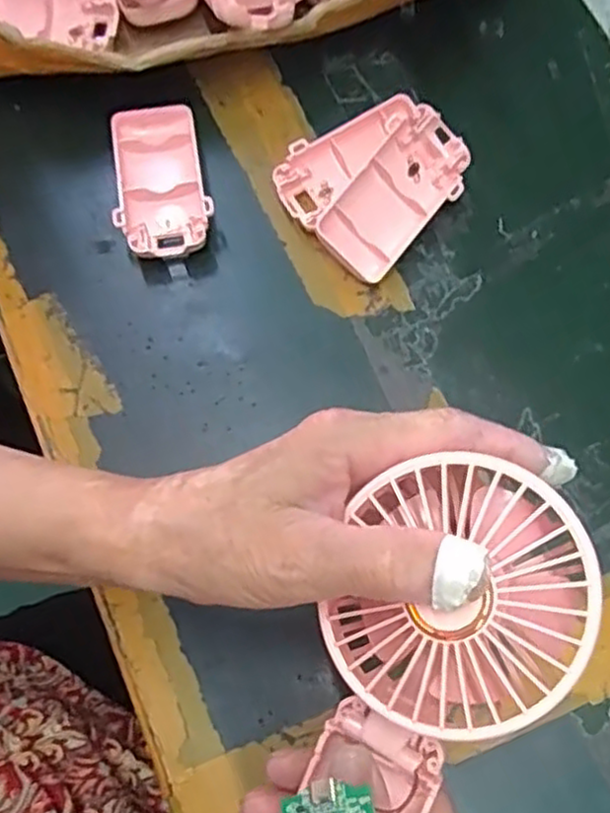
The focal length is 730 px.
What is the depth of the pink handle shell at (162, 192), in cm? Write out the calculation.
Opposite edges: (150, 107), (169, 261)
True span ~ 8.5 cm
Span in the image = sqrt((169 - 150)**2 + (261 - 107)**2) = 155 px
Depth = focal length * true span / span in the image = 730 * 8.5 / 155 = 40.0 cm
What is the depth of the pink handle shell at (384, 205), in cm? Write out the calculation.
Opposite edges: (454, 134), (336, 259)
True span ~ 9.3 cm
Span in the image = sqrt((454 - 336)**2 + (259 - 134)**2) = 172 px
Depth = focal length * true span / span in the image = 730 * 9.3 / 172 = 39.5 cm
